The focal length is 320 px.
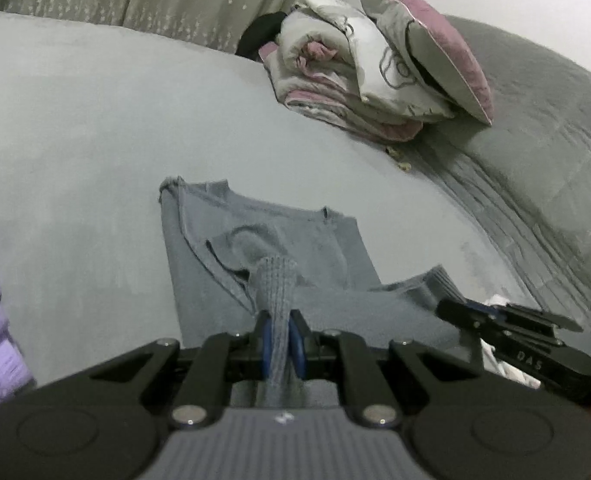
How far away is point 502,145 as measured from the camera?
2.593 feet

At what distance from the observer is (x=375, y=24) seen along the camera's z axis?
89.3cm

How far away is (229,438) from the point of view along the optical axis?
0.168 ft

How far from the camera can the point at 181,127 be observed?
49.7 centimetres

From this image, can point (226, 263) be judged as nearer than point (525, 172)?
Yes

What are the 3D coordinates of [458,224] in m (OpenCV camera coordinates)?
(0.413, -0.040, 0.741)

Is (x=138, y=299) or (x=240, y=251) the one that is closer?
(x=138, y=299)

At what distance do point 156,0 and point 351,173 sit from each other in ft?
6.72

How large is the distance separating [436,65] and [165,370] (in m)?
0.93

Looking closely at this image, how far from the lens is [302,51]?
840 millimetres

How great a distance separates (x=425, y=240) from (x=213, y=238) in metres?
0.43

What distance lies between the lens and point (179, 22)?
69.76 inches

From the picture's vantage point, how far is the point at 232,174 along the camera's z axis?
0.45 m

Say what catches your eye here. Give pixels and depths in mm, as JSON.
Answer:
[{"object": "grey knitted sweater", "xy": [277, 248], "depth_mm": 340}, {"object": "grey bed cover", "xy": [82, 140], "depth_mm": 350}]

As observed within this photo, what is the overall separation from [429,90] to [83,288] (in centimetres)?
100.4

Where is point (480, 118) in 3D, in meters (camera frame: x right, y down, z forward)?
(0.586, -0.381, 0.842)

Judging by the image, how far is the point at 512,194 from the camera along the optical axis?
744mm

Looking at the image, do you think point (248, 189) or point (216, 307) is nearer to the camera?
point (216, 307)
